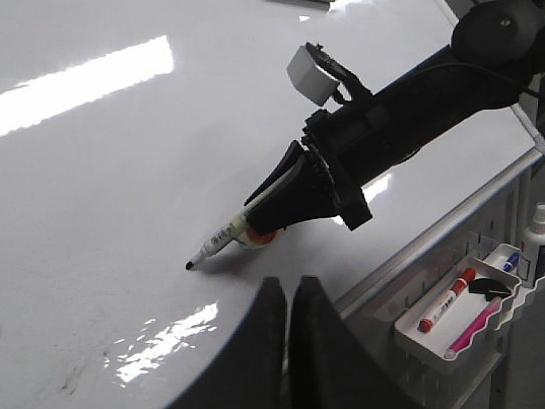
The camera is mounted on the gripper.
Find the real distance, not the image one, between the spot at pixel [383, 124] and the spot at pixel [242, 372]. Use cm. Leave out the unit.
31.2
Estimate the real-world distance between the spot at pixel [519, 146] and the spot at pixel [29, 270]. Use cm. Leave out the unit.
64.8
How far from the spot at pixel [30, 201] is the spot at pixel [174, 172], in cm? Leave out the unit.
11.8
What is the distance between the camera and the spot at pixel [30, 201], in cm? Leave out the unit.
39.7
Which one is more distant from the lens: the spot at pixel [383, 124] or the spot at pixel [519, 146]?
spot at pixel [519, 146]
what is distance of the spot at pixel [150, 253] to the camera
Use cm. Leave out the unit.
42.3
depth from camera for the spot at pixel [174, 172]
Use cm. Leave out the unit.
45.9
